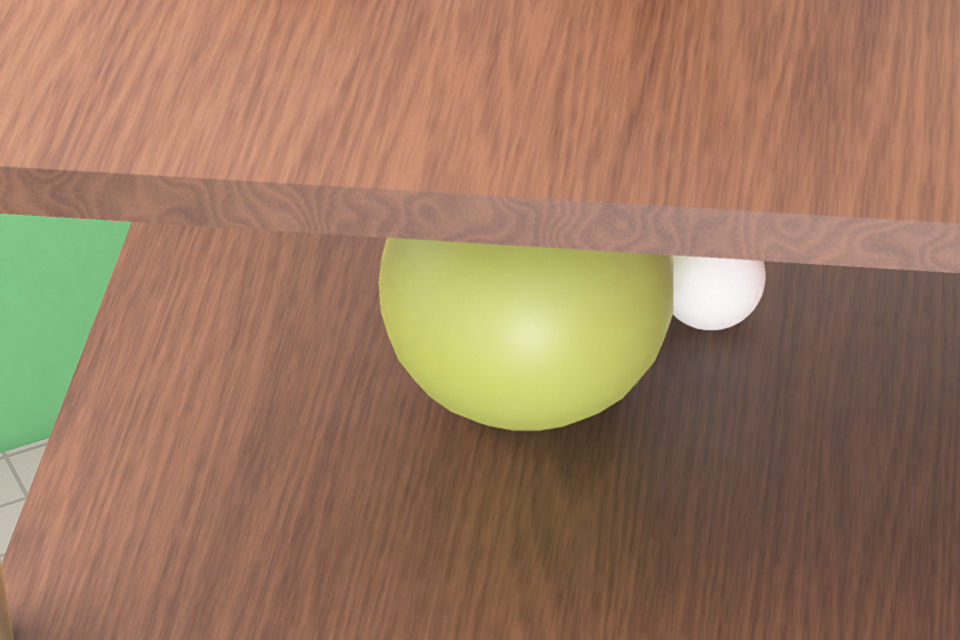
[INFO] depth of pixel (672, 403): 85.1 centimetres
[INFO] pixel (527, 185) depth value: 68.4 centimetres
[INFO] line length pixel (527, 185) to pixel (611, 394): 14.5 centimetres
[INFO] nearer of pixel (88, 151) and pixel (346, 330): pixel (88, 151)
